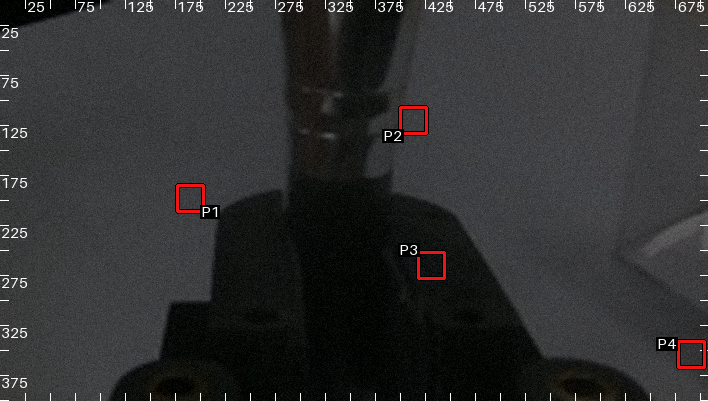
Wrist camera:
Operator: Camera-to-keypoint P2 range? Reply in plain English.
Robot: The distance between the camera and keypoint P2 comes out to 14.3 inches.
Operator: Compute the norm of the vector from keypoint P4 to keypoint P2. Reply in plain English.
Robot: The actual distance between keypoint P4 and keypoint P2 is close to 6.2 inches.
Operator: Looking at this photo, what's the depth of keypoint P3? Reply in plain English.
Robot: The distance between the lens and keypoint P3 is 3.2 inches.
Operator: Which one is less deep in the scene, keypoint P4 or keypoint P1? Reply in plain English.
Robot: Between keypoint P4 and keypoint P1, the lens is nearest to keypoint P4.
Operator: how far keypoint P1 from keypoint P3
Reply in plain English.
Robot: Keypoint P1 and keypoint P3 sit about 10.0 inches from each other.
